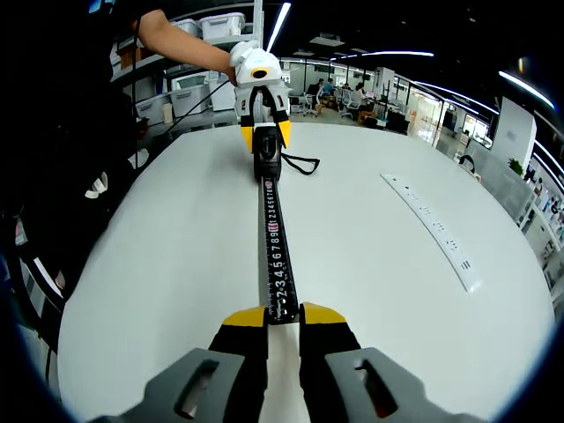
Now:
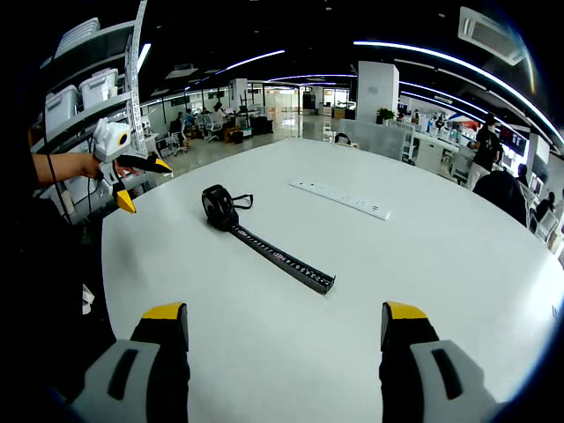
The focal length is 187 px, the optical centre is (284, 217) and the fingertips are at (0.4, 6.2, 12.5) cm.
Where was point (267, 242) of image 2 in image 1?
[280, 208]
